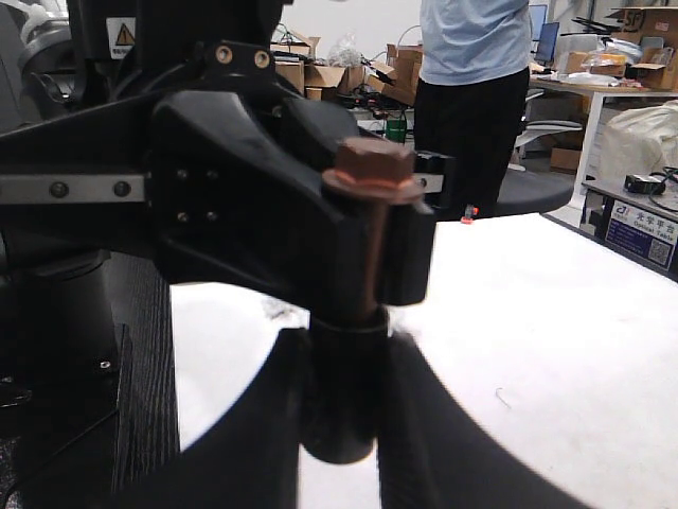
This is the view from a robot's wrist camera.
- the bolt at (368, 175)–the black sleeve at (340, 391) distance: 2 inches.
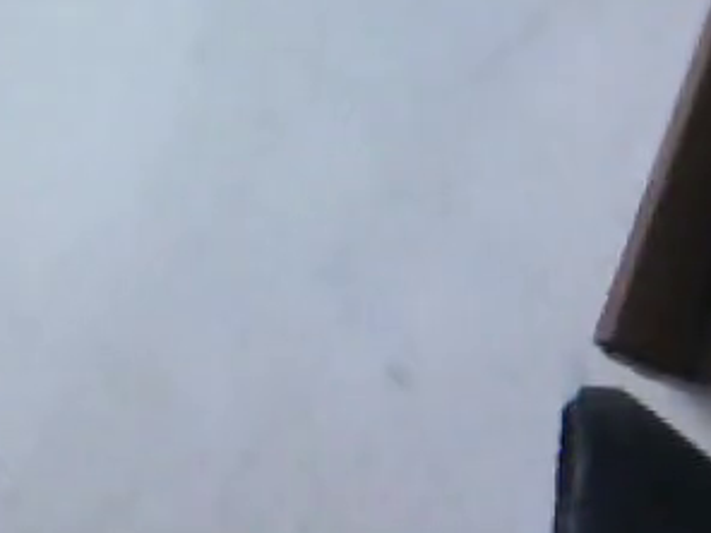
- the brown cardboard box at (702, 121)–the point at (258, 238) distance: 6 inches.
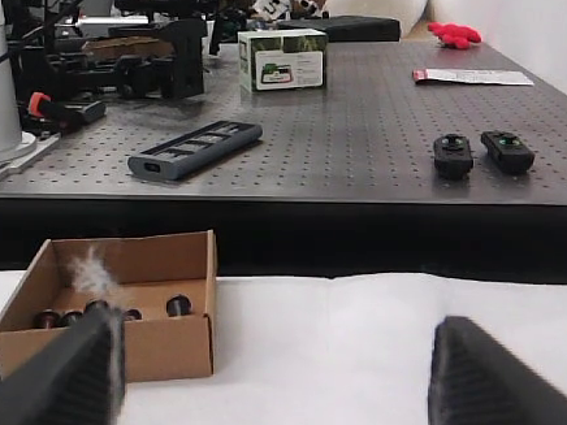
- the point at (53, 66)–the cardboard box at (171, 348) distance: 30 inches.
